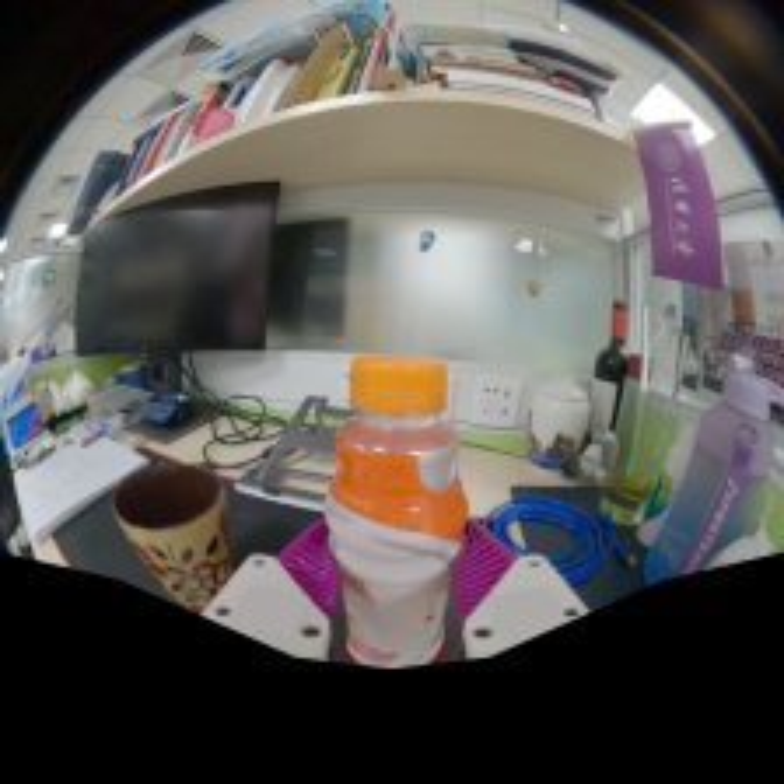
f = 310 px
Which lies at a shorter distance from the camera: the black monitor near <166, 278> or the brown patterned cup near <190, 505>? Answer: brown patterned cup
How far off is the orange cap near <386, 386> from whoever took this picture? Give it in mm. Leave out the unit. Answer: 95
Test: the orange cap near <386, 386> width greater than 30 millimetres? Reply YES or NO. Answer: NO
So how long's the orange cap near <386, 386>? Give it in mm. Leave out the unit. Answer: 31
